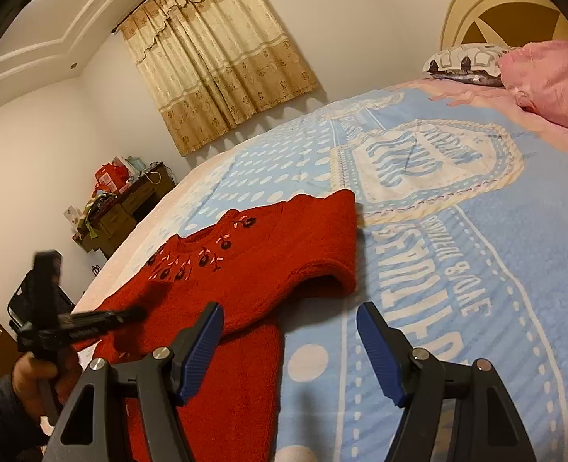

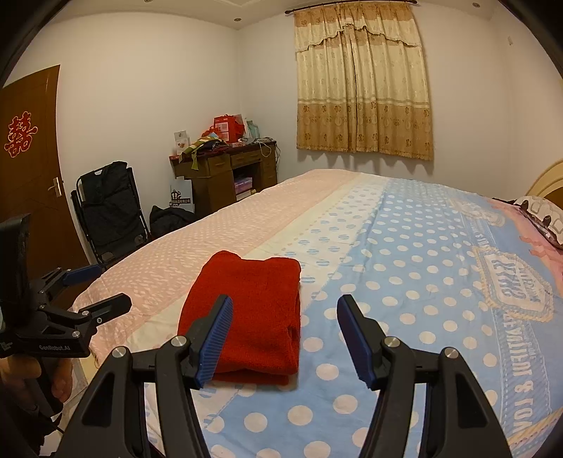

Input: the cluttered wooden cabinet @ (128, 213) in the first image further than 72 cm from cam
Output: yes
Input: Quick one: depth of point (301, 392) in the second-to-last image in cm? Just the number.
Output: 12.3
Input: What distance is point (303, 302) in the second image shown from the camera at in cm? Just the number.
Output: 37.6
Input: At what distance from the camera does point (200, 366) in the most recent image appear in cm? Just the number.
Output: 6.9
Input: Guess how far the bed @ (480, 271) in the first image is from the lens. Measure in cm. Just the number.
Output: 11.7
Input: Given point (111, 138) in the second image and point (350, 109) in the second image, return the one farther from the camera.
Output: point (350, 109) in the second image
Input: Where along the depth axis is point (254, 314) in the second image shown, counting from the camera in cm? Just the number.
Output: 27.0
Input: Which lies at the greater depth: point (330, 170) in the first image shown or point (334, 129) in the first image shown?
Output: point (334, 129) in the first image shown
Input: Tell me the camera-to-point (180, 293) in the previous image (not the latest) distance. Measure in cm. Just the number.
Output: 27.8
